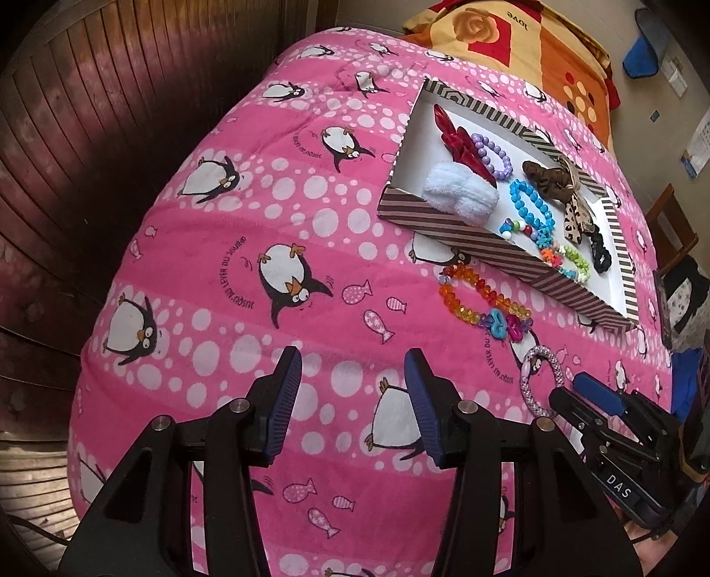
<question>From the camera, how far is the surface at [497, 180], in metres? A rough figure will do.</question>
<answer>The camera is 0.25 metres from the surface at [497, 180].</answer>
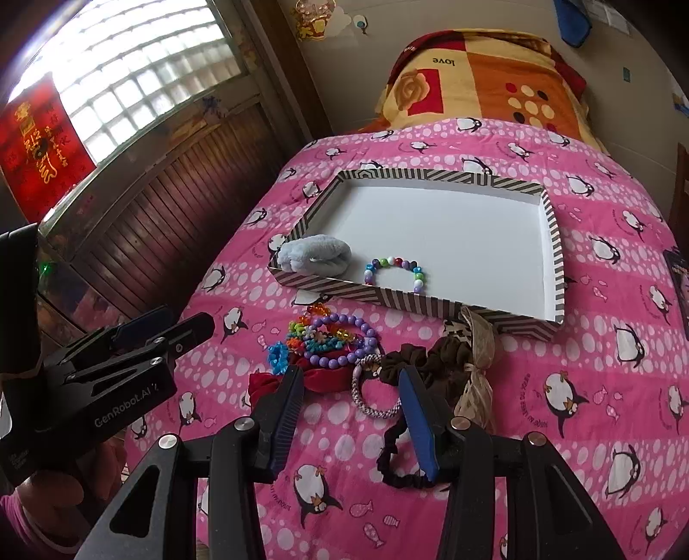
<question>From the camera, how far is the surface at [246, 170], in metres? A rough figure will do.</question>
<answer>The camera is 0.60 metres from the surface at [246, 170].</answer>
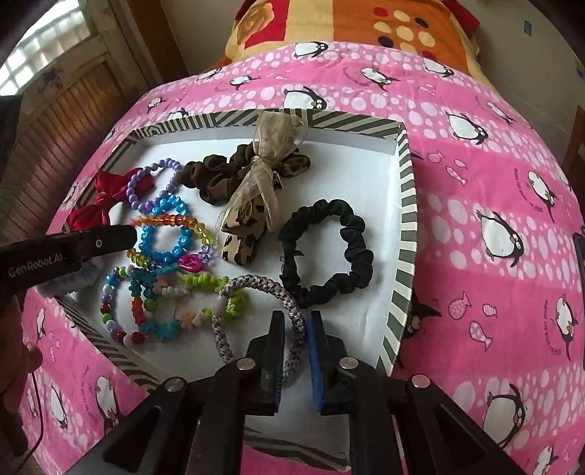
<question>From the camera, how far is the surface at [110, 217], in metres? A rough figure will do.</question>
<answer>The camera is 0.20 metres from the surface at [110, 217].</answer>
